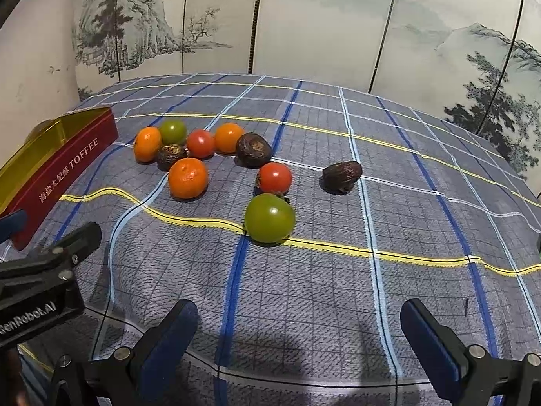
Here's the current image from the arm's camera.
Is the measured width of the dark fruit at [341, 175] above 0.022 m?
Answer: yes
Toward the dark fruit at [341, 175], how far does the green tomato at [269, 218] need to go in each camera direction: left/right, up/down, forward/back? Answer in meters. Round it.
Answer: right 0.06; up 0.04; forward 0.05
